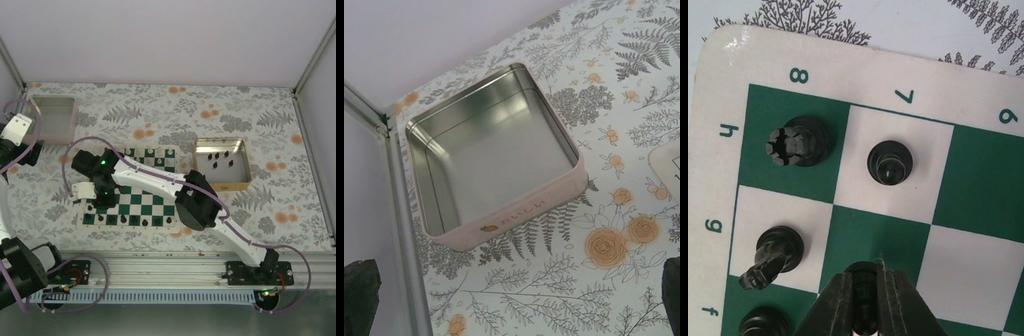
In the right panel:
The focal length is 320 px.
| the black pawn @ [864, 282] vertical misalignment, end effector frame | up by 0.5 cm |
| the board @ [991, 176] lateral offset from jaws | right by 4.3 cm |
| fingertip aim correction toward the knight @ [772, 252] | left by 3.3 cm and up by 0.5 cm |
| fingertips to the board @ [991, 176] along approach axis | 3.1 cm |
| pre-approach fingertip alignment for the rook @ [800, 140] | left by 2.0 cm and up by 4.3 cm |
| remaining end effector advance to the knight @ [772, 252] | 1.1 cm |
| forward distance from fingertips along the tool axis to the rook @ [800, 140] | 1.3 cm |
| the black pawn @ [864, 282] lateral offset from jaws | left by 0.2 cm |
